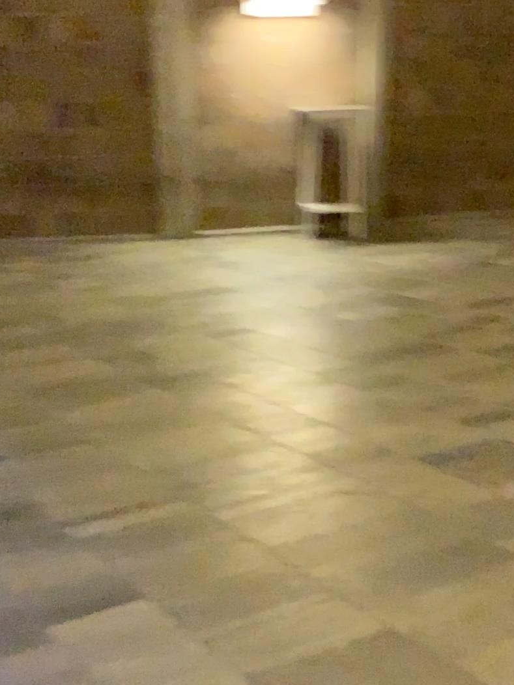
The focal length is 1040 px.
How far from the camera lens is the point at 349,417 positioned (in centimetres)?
433

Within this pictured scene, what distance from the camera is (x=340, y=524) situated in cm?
329

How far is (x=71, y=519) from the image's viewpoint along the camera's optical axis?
3362 millimetres

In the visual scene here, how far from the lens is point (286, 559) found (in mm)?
3058

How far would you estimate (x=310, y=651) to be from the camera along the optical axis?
2543 mm

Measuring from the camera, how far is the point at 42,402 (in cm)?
463

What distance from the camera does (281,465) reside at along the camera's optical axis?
3797mm

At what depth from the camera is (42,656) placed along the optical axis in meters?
2.53

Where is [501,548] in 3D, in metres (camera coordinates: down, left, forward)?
(0.61, -0.72, 3.09)

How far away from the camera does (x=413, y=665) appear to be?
2.47 m
